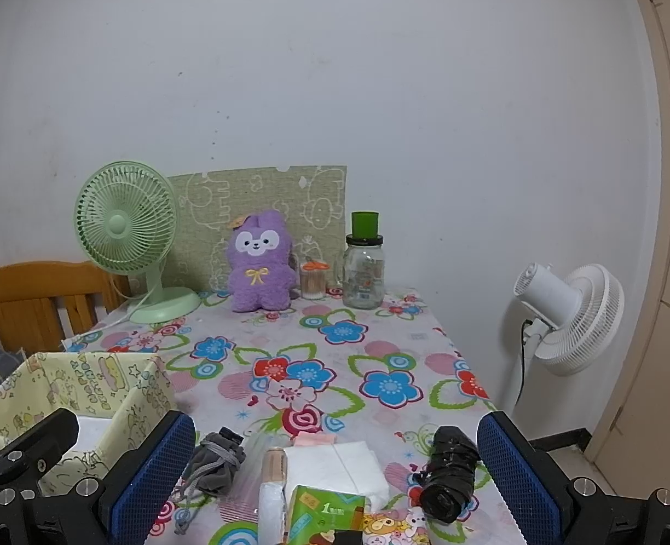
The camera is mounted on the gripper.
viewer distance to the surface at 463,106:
696 mm.
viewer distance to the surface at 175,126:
676 mm.
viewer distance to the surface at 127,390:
302 mm.
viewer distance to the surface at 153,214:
531 mm.
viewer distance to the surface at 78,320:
749 mm.
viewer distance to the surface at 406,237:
777 mm.
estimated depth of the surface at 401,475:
268 mm.
